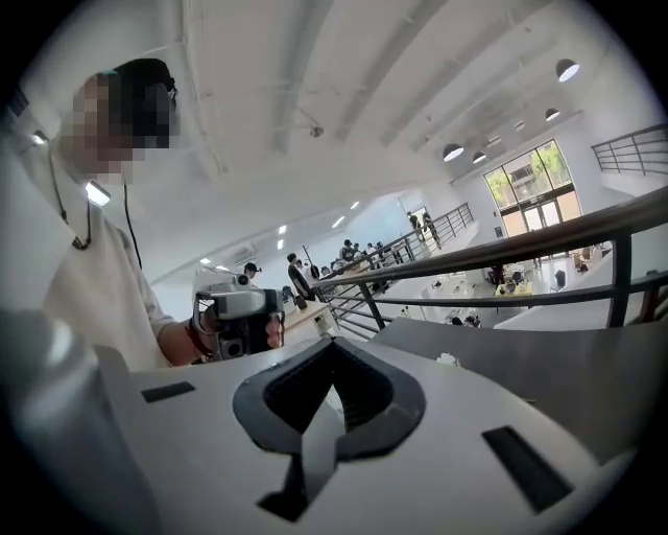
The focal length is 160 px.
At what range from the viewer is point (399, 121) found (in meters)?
2.629

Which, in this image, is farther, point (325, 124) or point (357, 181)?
point (357, 181)

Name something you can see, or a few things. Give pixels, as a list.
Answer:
- hall (296, 274)

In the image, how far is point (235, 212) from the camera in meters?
2.161

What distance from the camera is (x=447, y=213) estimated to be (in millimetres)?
4070

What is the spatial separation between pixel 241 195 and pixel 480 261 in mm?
2856

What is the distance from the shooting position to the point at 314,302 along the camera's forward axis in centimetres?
223.7

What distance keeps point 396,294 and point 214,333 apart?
10.605 ft

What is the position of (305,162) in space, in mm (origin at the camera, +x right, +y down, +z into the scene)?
(-526, -1863, 2635)

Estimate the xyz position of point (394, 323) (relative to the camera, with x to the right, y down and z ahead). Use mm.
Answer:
(325, 328, 787)

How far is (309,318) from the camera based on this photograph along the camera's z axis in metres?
1.773

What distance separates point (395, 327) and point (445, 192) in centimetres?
549.2

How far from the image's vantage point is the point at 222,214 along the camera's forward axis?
208.3cm

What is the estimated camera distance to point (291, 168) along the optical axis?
253.5cm

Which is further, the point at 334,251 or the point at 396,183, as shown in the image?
the point at 334,251

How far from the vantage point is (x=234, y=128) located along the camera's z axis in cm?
149.4

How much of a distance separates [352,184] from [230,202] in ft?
7.439

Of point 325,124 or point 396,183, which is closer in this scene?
point 325,124
